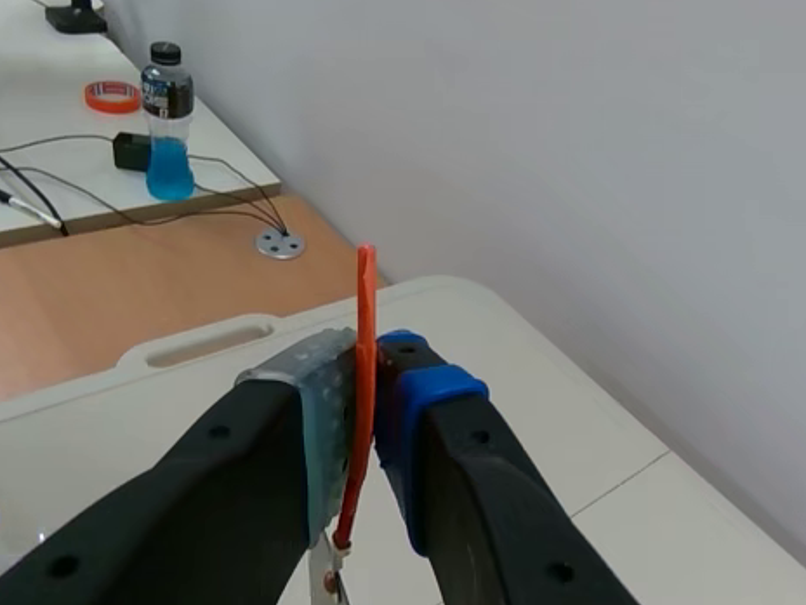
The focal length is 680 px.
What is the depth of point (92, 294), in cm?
84.6
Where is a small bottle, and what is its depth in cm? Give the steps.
Pixel: (165, 80)
Opposite edges: (165, 42), (173, 198)
Span in the image = √((173 − 165)² + (198 − 42)²) = 156 px
Physical span ≈ 22.1 cm
Distance from the camera = focal length × physical span ÷ span in the image = 680 × 22.1 ÷ 156 = 96.3 cm
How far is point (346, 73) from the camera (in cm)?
92.9
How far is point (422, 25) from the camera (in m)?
0.794
